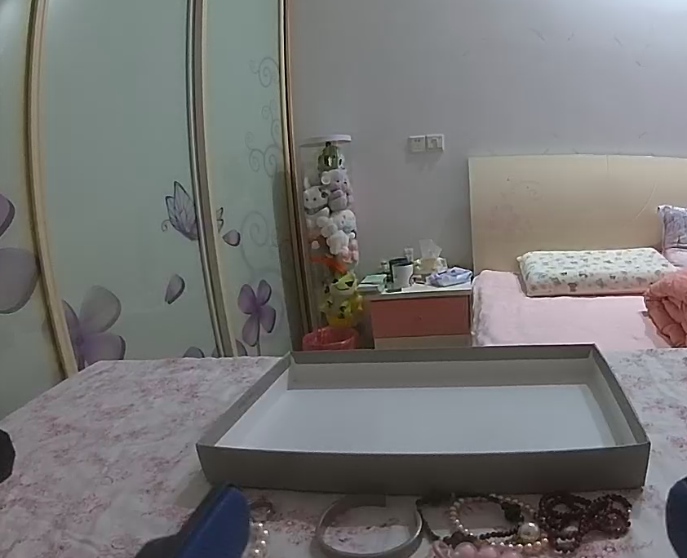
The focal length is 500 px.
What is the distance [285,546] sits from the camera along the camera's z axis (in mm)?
282

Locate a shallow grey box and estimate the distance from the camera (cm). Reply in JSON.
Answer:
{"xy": [423, 463], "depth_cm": 30.6}

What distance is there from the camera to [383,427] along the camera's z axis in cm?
42.2

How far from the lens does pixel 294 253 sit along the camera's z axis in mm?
2591

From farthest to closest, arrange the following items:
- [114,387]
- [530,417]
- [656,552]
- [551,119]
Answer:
1. [551,119]
2. [114,387]
3. [530,417]
4. [656,552]

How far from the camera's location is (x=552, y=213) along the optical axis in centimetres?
221.9

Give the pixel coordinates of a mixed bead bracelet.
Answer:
(488, 520)

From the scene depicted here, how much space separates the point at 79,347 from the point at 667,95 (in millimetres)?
2651

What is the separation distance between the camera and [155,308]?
4.926 ft

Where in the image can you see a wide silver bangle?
[370,533]

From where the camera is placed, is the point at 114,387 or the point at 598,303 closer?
the point at 114,387

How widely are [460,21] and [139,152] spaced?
1.681 meters

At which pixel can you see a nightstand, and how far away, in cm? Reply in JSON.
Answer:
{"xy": [418, 307], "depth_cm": 218.5}

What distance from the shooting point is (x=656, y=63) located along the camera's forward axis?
2.006 meters

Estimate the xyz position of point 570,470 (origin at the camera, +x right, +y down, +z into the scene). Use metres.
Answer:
(0.143, 0.122, 0.280)

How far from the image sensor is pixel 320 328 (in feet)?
8.345

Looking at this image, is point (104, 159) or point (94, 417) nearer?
point (94, 417)

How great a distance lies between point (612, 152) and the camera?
215.1cm

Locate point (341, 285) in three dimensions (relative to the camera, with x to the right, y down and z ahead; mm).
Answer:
(-10, 28, 2387)

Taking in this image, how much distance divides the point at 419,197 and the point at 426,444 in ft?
7.075

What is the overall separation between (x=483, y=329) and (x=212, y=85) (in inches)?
53.92
